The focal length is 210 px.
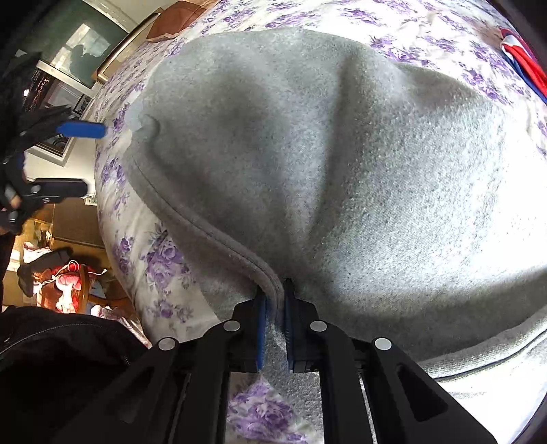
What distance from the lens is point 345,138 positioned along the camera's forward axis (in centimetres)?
12.2

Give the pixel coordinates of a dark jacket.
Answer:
(51, 359)

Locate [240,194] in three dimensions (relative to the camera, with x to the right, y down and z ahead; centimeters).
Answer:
(-2.5, -2.7, 15.0)

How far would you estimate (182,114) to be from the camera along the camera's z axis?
14.8 centimetres

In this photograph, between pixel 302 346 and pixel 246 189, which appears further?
pixel 246 189

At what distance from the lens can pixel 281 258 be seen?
0.139 meters

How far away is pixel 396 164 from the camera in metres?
0.111

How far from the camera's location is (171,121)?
0.494 ft

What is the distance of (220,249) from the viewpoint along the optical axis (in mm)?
134

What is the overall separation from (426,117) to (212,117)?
0.162 m

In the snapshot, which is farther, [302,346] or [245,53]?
[245,53]

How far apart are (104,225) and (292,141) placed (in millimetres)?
298

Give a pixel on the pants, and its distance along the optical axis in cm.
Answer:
(342, 170), 12.4 cm

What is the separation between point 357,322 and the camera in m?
0.120

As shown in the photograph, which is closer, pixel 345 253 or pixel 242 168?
pixel 345 253

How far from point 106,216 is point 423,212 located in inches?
14.74

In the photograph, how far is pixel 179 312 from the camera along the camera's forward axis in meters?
0.176

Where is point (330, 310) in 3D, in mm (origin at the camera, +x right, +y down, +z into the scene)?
(36, 50, 126)

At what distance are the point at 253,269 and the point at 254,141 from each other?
92 mm
